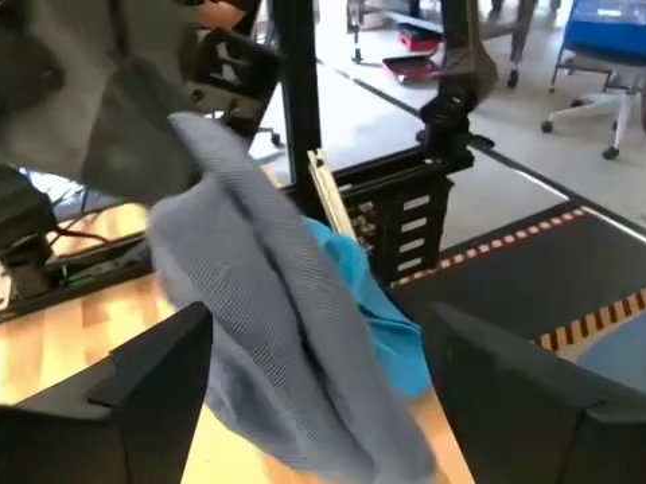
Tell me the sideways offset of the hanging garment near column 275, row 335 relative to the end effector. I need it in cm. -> left 1.1 centimeters
